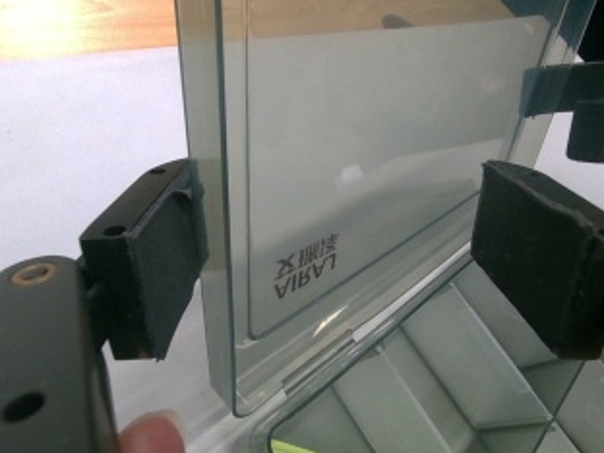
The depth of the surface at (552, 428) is 156 millimeters.
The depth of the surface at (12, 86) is 185 millimeters.
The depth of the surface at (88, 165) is 180 millimeters.
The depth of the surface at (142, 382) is 147 millimeters.
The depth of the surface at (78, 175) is 176 millimeters.
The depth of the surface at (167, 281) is 82 millimeters.
